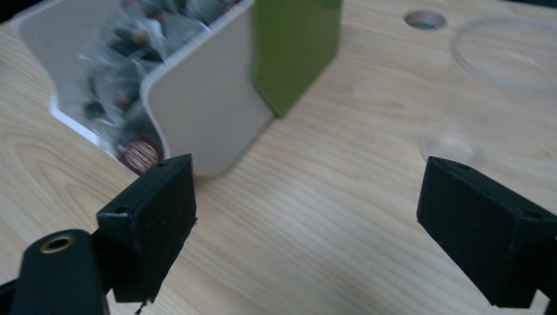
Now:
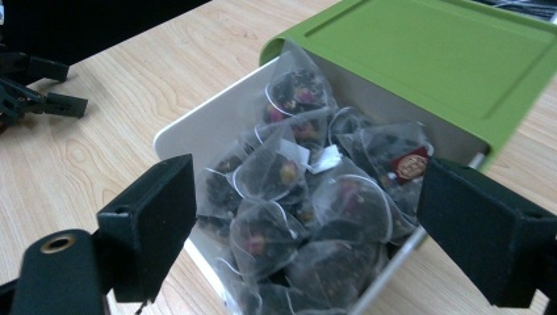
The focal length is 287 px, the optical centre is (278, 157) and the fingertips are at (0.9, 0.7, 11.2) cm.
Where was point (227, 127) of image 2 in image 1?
[91, 22]
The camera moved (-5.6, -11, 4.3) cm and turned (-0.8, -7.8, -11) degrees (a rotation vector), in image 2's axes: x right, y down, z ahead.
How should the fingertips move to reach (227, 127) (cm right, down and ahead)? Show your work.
Same point in image 1: (91, 22)
Lens distortion: small
Corrected for the turn = (91, 22) rotated by (0.8, 7.8, 11) degrees = (168, -1)
Disparity in y = -1 - 127 = -128 px
Pixels from centre = -1 - 157 = -158 px
Depth = (focal length * move down - pixels from centre * move ahead) / disparity = (287 * (-11) - (-158) * 4.3) / (-128) = (-3157 - (-679.4)) / (-128) = -2477.6 / (-128) = 19.4 cm
Right of the camera = (x - centre x) * depth / focal length = (227 - 278) * 19.4 / 287 = -3.4 cm
Down from the camera = (y - centre y) * depth / focal length = (127 - 157) * 19.4 / 287 = -2.0 cm
From the fingertips = (right, down, depth) - fingertips = (-3.4, -2.0, 19.4) - (0.9, 0.7, 11.2) = (-4.3, -2.7, 8.2) cm
If I closed now, would that point be between the fingertips? no
